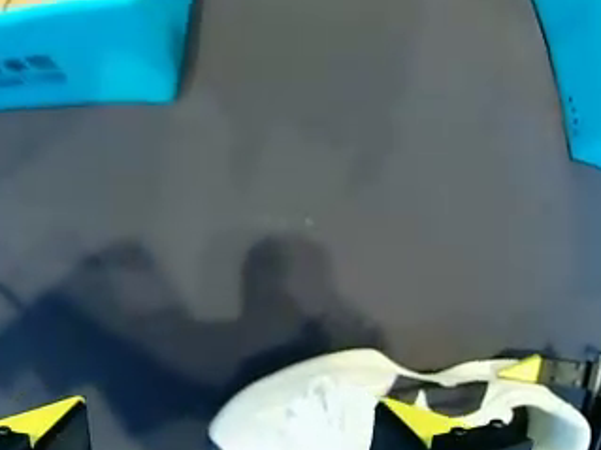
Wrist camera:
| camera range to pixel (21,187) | 11.3 inches. |
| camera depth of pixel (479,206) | 13.4 inches. |
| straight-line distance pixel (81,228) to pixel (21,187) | 3.0 inches. |
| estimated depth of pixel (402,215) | 12.9 inches. |
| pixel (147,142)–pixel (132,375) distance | 7.6 inches. |
